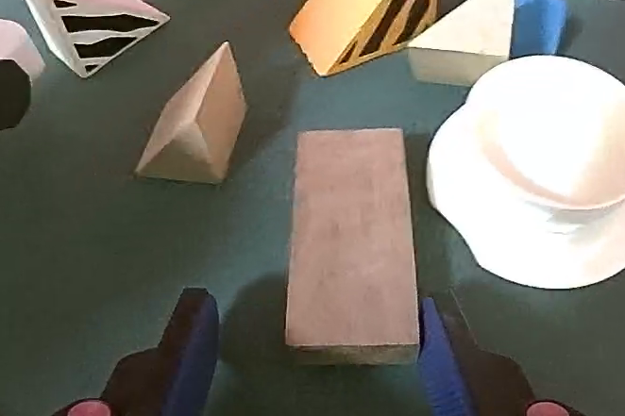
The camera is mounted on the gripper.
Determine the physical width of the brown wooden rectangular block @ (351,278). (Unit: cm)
~2.7 cm
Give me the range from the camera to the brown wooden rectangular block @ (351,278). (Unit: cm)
~12.3 cm
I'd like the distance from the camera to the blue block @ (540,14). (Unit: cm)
~17.6 cm
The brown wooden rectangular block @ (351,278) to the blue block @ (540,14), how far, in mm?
~110 mm
